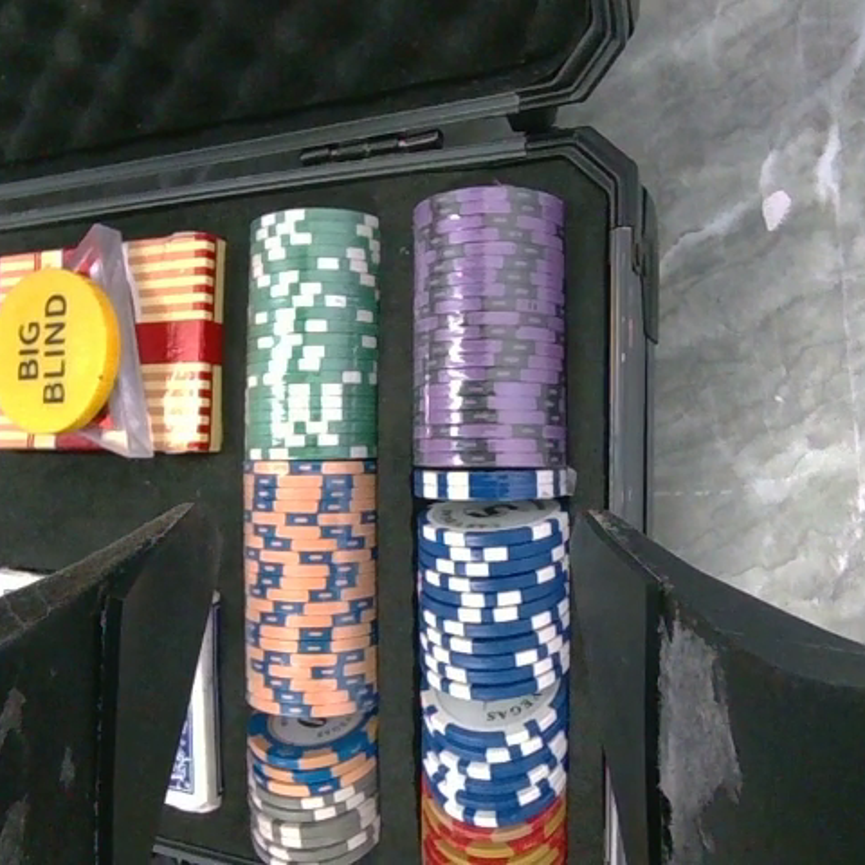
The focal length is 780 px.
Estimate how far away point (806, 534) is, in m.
0.221
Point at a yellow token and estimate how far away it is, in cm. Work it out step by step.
Position in the image: (56, 341)
Edge pixels: (54, 271), (54, 433)
Span in the image = 433 - 271 = 162 px
Actual span ~ 4.8 cm
Distance = focal length * actual span / span in the image = 780 * 4.8 / 162 = 23.1 cm
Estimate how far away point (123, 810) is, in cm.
10.5
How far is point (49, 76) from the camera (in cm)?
25.6
